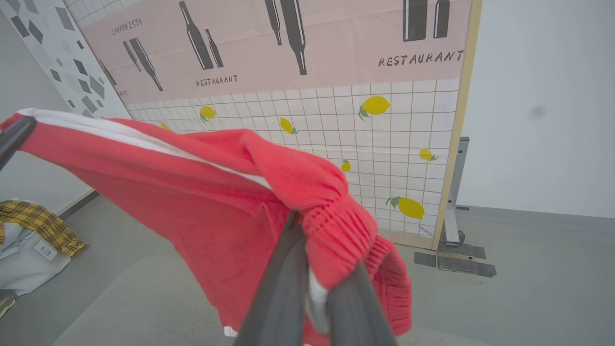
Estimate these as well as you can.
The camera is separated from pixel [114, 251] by 119.0 cm.
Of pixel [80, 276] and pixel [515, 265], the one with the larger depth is pixel [80, 276].
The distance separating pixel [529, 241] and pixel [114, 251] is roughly 181.3 cm.
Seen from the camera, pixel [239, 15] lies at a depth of 60.4 cm.
